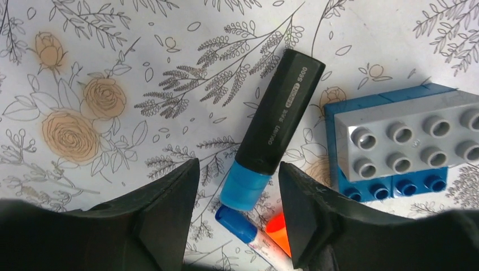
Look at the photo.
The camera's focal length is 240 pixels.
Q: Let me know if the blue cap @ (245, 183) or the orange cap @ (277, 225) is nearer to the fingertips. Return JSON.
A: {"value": "blue cap"}
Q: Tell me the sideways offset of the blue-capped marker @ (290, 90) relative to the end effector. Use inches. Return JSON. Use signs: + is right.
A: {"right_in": 1.2}
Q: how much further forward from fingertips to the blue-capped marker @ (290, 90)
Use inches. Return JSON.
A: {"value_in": 1.0}
